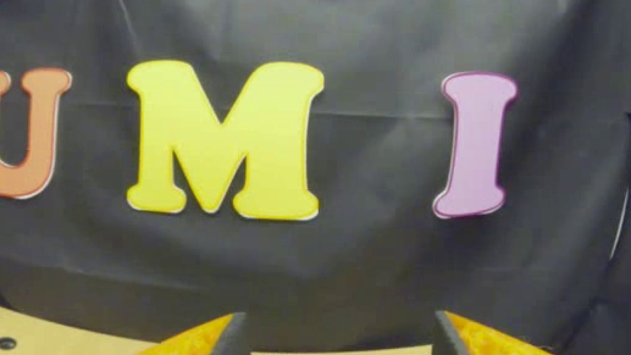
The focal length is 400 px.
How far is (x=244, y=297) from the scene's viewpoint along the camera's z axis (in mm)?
714

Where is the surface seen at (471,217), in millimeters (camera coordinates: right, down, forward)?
(307, 94, 727)

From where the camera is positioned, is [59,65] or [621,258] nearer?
[59,65]

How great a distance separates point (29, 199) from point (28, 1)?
1.531 ft

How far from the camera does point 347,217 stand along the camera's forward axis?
27.69 inches

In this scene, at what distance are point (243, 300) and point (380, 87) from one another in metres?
0.524

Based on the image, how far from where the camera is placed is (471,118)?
0.683m

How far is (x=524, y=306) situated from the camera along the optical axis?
0.771m

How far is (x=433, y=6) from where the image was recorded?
2.167ft

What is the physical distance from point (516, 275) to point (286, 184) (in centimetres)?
55.2

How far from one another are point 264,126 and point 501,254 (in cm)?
56.7

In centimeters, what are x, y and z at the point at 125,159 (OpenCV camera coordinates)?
(-35.1, -3.3, 65.9)

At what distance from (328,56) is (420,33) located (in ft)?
0.603

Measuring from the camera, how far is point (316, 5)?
25.49 inches

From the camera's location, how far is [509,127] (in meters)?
0.695

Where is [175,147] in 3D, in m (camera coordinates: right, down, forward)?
(-0.251, -0.058, 0.664)

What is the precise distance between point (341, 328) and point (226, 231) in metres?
0.331

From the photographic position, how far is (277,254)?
0.705 m

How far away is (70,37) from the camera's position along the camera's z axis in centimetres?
60.6

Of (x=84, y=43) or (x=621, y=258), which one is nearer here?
(x=84, y=43)

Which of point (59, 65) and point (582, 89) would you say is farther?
point (582, 89)
